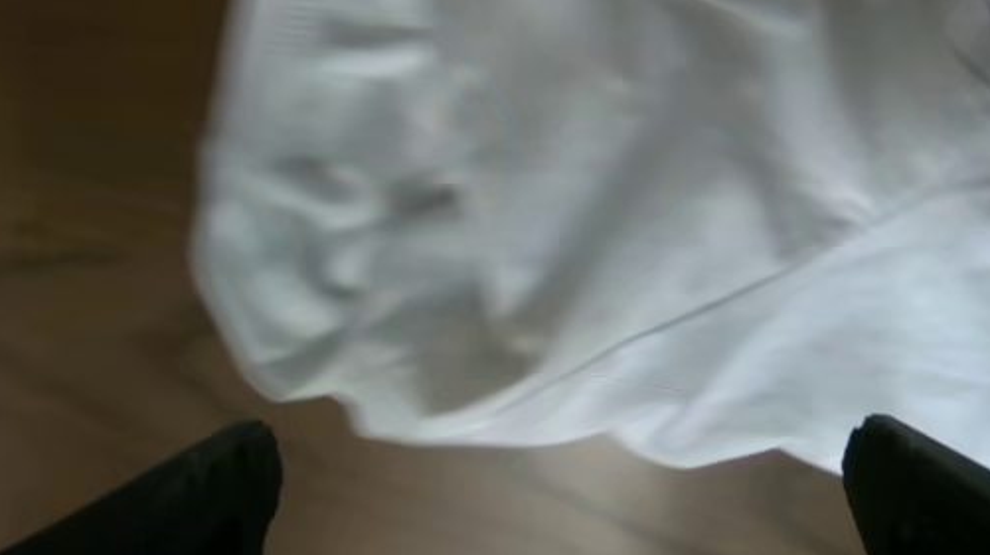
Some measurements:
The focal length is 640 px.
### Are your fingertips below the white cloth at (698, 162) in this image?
Yes

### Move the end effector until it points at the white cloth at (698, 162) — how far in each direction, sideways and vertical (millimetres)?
35 millimeters to the right and 14 millimeters up

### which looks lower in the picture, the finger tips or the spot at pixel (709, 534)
The spot at pixel (709, 534)

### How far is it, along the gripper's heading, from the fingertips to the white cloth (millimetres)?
About 84 millimeters

